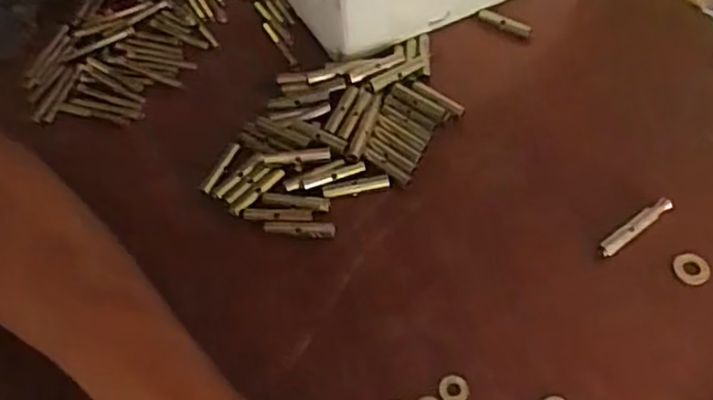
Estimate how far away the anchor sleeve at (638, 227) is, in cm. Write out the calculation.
Opposite edges: (600, 254), (669, 199)
Physical size: about 4.5 cm
Size in the image = sqrt((669 - 600)^2 + (254 - 199)^2) = 88 px
Focal length: about 710 px
Depth = focal length * physical size / size in the image = 710 * 4.5 / 88 = 36.3 cm
